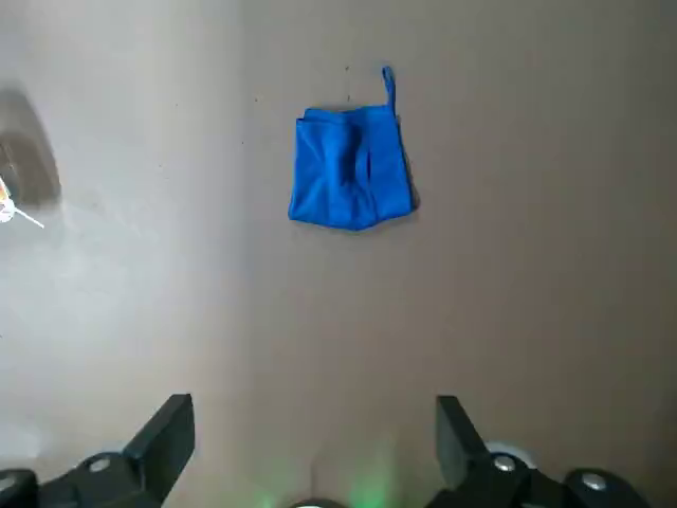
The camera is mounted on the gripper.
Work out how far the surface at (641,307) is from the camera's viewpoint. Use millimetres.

590mm

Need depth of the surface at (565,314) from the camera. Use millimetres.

594mm

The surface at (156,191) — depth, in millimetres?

549mm

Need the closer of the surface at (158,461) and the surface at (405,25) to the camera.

the surface at (158,461)

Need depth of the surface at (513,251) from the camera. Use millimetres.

570mm

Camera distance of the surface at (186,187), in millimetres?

548mm

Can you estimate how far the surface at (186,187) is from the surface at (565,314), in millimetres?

565mm

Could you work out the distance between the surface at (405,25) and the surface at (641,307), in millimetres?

514mm

